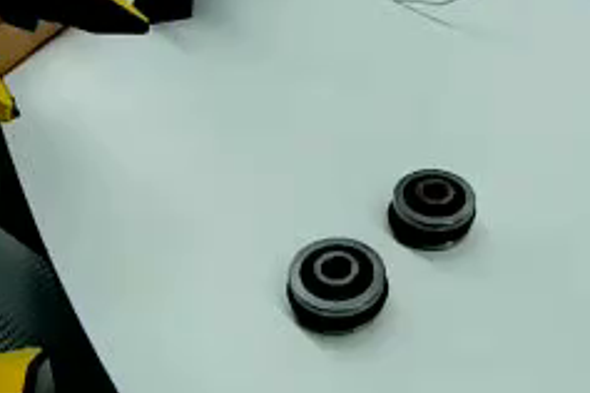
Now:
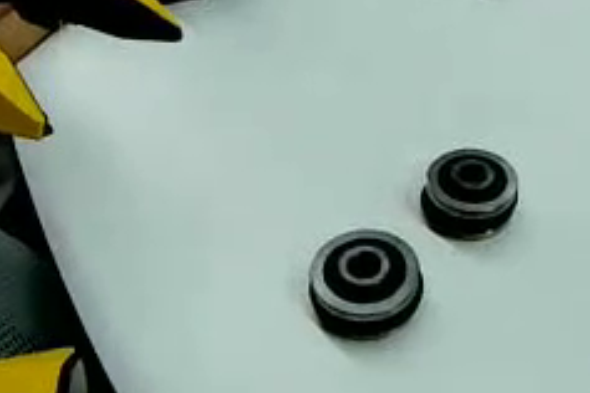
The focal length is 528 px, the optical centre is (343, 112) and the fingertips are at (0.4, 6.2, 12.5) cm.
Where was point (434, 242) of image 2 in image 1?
[399, 251]
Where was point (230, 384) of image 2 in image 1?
[214, 372]
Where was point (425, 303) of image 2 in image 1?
[390, 305]
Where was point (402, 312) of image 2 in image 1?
[369, 310]
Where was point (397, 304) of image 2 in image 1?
[364, 303]
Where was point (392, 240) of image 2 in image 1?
[361, 247]
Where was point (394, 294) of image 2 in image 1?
[362, 294]
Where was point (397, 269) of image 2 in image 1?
[365, 273]
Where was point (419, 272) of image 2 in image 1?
[385, 276]
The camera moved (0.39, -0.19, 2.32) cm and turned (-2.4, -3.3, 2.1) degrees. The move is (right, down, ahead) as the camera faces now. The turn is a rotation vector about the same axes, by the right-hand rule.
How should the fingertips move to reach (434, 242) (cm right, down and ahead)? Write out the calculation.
Match in image 1: (399, 251)
Lens distortion: small
Corrected for the turn = (399, 251) rotated by (2.4, 3.3, -2.1) degrees = (434, 226)
Disparity in y = 226 − 242 = -16 px
Pixels from centre = 226 − 112 = 114 px
Depth = (focal length × move down − pixels from centre × move ahead) ÷ disparity = (528 × (-0.19) − 114 × 2.32) ÷ (-16) = (-100.32 − 264.48) ÷ (-16) = -364.8 ÷ (-16) = 22.8 cm
Right of the camera ≈ 4.1 cm
Down from the camera ≈ 5.8 cm
Offset = (right, down, depth) − fingertips = (4.1, 5.8, 22.8) − (0.4, 6.2, 12.5) = (3.7, -0.4, 10.3) cm
Between the fingers? no
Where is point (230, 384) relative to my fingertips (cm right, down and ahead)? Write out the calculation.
Match in image 1: (214, 372)
Lens distortion: large, but it has little effect on this depth
Corrected for the turn = (214, 372) rotated by (2.4, 3.3, -2.1) degrees = (257, 346)
Disparity in y = 346 − 384 = -38 px
Pixels from centre = 346 − 112 = 234 px
Depth = (focal length × move down − pixels from centre × move ahead) ÷ disparity = (528 × (-0.19) − 234 × 2.32) ÷ (-38) = (-100.32 − 542.88) ÷ (-38) = -643.2 ÷ (-38) = 16.9 cm
Right of the camera ≈ -4.1 cm
Down from the camera ≈ 9.8 cm
Offset = (right, down, depth) − fingertips = (-4.1, 9.8, 16.9) − (0.4, 6.2, 12.5) = (-4.5, 3.6, 4.4) cm
Between the fingers? no
